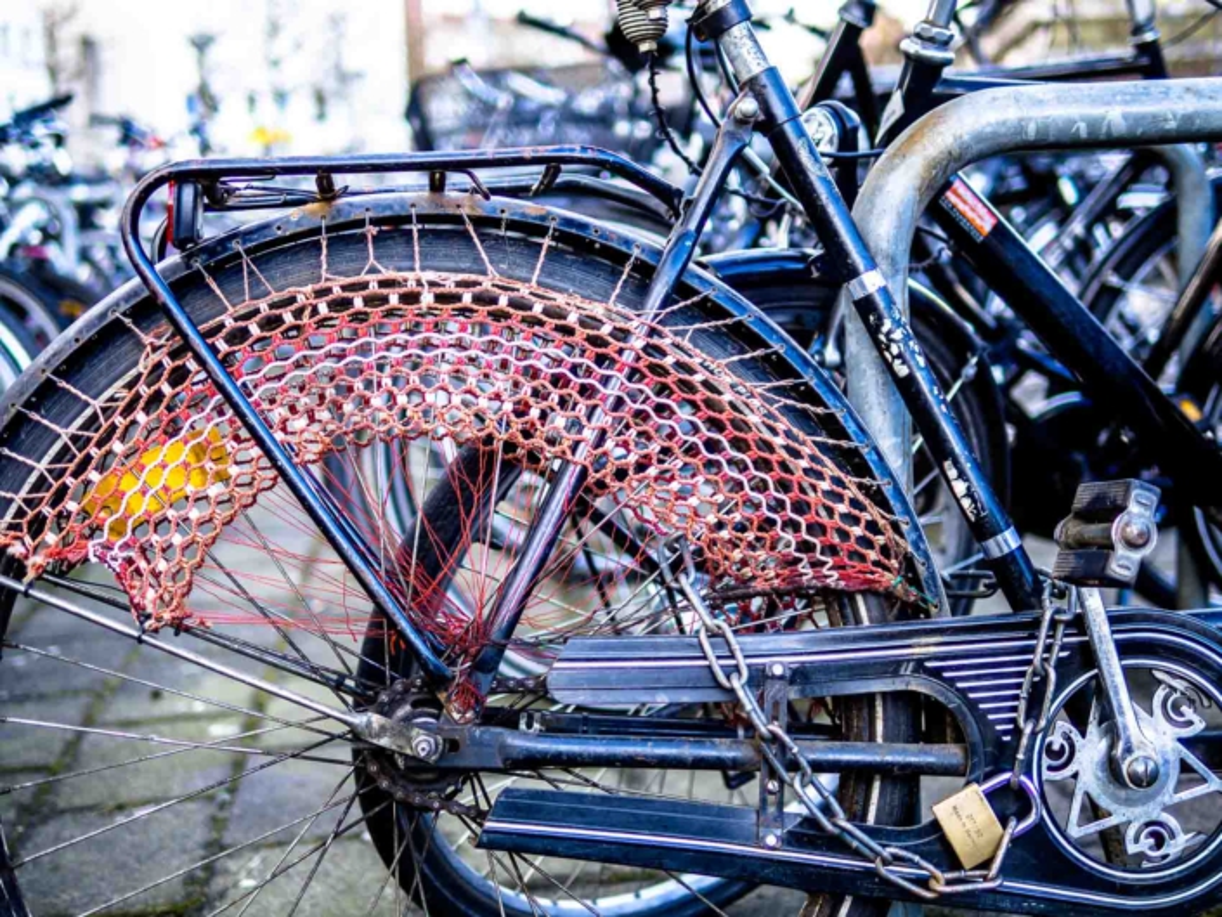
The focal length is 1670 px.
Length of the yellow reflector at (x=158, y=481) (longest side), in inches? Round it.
Roughly 4 inches.
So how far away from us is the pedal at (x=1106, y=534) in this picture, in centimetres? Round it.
Around 114 centimetres.
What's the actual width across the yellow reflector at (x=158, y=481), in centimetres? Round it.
roughly 4 centimetres
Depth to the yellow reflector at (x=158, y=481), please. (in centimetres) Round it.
108 centimetres or so.
